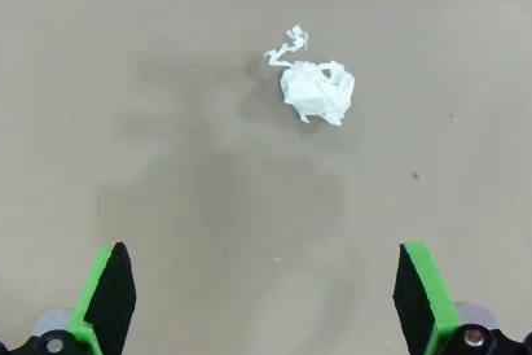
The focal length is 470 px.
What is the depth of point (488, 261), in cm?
33.5
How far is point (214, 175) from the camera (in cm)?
30.0
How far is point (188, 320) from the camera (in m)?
0.296
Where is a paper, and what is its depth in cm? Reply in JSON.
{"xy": [316, 90], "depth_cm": 28.2}
